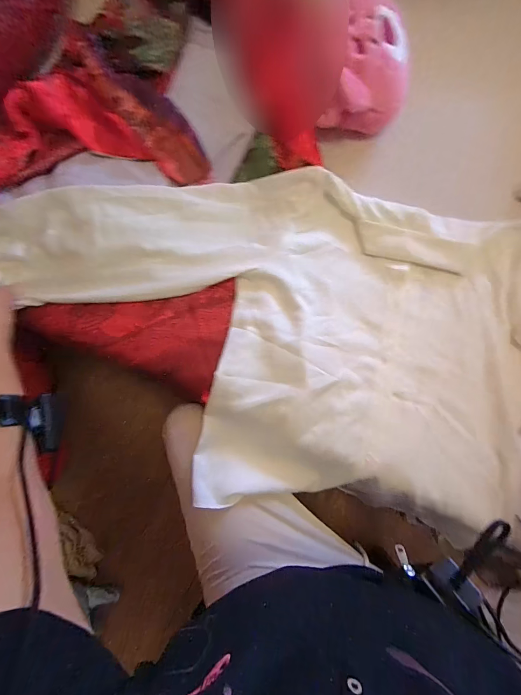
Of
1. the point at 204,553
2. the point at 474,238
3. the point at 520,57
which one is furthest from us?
the point at 520,57

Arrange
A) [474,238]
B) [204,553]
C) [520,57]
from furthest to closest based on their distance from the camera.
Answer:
1. [520,57]
2. [474,238]
3. [204,553]

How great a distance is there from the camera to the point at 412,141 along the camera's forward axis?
0.604 metres

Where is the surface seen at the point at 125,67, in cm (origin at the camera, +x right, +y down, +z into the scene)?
(-19.6, -40.6, 50.8)

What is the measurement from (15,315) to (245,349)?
30.1cm

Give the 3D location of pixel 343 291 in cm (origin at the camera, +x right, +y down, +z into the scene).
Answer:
(13.0, -8.3, 50.1)

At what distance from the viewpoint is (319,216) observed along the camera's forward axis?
51.5 cm

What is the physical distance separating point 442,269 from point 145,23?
1.908ft

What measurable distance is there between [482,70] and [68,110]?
2.384 ft

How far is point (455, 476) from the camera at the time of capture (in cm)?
45.3

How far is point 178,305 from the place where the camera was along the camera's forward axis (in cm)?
50.8

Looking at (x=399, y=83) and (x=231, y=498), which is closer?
(x=231, y=498)

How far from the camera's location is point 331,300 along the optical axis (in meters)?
0.493

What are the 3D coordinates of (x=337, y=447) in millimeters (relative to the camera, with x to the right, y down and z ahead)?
(114, 148, 455)

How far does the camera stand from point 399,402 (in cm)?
47.1

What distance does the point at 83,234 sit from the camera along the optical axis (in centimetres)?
47.1

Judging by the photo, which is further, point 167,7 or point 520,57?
point 520,57

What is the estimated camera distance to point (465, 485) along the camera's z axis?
17.70 inches

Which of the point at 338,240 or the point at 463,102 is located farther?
the point at 463,102

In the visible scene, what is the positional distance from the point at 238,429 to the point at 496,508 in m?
0.388

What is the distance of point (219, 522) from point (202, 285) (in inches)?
14.15

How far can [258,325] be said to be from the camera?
0.475 metres

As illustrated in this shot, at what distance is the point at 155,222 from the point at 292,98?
27.1 cm
